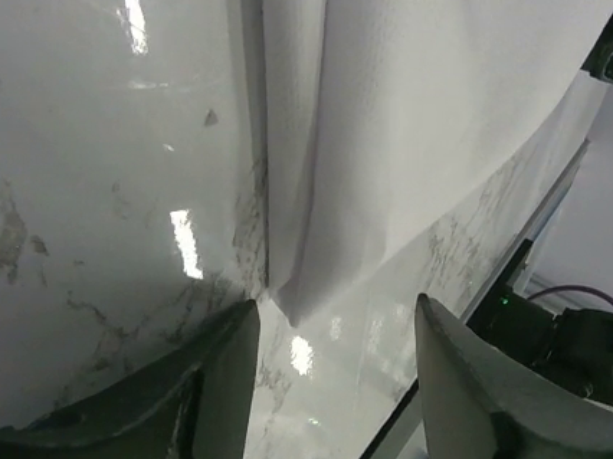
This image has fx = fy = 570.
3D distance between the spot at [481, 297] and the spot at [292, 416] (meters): 0.370
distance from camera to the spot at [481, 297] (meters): 0.555
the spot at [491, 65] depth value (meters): 0.154
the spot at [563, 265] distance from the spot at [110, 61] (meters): 0.924
